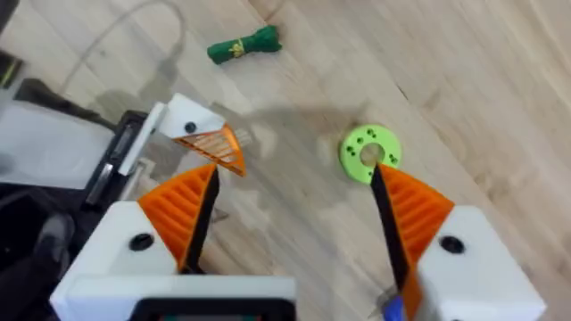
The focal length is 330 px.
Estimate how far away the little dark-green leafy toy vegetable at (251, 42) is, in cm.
44.8
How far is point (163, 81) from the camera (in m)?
0.462
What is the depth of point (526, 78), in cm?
50.0
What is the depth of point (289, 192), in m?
0.497
